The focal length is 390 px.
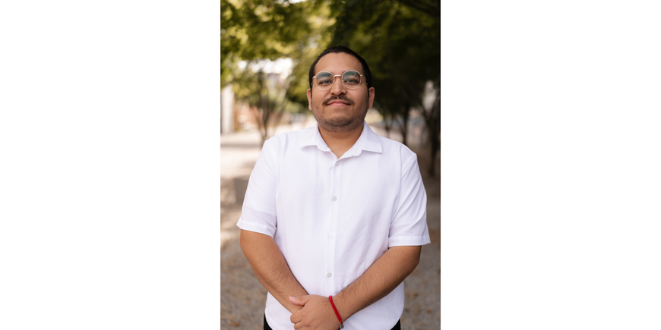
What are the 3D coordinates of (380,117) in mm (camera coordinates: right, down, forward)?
(2561, -2463, 19891)

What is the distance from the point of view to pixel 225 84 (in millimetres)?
7270

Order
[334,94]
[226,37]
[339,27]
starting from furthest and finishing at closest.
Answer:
[226,37] → [339,27] → [334,94]

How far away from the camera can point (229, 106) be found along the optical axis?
50.8ft

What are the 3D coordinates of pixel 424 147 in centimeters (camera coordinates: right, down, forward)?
(402, -75, 1655)

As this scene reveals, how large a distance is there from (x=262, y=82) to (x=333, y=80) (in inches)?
306

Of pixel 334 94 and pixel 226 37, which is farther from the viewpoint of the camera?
pixel 226 37

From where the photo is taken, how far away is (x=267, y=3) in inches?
193

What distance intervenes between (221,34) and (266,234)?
3.53 meters

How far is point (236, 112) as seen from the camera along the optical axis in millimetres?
18641

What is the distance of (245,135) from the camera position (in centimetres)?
1784

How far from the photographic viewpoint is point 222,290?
5426 millimetres

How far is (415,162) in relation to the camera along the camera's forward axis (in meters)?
2.10

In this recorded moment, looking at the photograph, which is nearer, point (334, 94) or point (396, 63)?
point (334, 94)

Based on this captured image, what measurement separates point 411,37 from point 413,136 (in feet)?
41.1

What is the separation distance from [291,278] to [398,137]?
1852cm

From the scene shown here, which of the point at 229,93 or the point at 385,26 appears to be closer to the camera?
the point at 385,26

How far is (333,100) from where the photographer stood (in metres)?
2.01

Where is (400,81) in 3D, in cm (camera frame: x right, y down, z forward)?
(199, -237, 1095)

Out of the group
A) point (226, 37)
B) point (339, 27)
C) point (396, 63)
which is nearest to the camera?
point (339, 27)

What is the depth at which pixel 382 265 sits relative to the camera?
77.7 inches

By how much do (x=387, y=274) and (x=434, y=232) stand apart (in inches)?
214

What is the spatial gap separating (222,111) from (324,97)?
14.6 metres
